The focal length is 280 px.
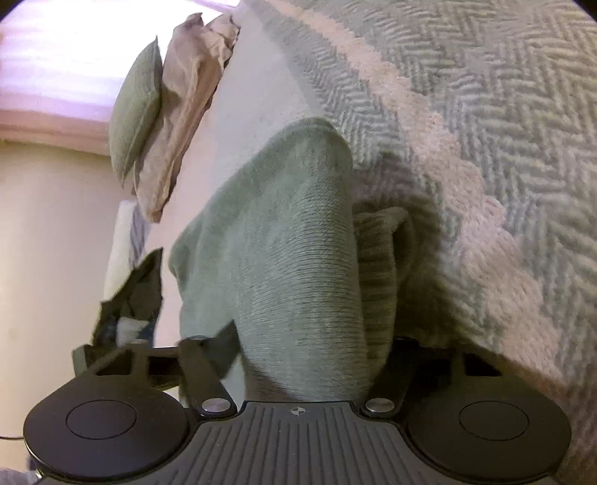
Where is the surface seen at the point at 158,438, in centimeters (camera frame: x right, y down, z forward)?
(-2.8, 3.6, 4.3)

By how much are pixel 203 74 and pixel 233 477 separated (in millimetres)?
747

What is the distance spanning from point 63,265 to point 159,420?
1771mm

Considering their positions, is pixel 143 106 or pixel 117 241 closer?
pixel 143 106

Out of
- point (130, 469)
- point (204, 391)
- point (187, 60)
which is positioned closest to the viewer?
point (130, 469)

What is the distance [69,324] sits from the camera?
1152 millimetres

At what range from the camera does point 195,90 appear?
59.8 centimetres

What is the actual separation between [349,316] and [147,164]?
0.984 m

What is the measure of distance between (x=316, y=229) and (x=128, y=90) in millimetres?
888

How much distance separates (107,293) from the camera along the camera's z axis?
49.89 inches

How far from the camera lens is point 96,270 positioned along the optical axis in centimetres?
134.8

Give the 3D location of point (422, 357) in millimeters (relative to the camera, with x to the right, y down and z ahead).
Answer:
(37, 30, 74)

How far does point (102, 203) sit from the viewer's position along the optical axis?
1466mm

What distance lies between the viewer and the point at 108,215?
1.476 meters

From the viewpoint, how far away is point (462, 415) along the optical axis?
0.048 m

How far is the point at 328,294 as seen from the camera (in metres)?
0.077

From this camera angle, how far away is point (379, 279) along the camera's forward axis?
0.294ft

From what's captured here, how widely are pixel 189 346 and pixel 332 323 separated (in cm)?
4.6

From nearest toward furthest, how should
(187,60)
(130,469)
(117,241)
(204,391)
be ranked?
1. (130,469)
2. (204,391)
3. (187,60)
4. (117,241)

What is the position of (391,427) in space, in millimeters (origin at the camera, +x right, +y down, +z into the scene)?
(20, 36, 49)

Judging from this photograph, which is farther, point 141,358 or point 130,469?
point 141,358

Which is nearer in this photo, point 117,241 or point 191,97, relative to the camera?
point 191,97

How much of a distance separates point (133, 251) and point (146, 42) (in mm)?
1254
